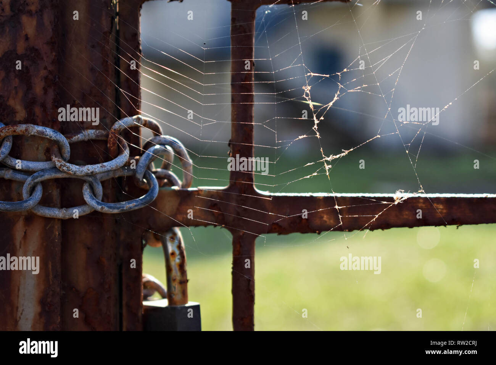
Taking depth into account, the padlock body near [170, 316] and the padlock near [174, 291] are 0.013 m apart.
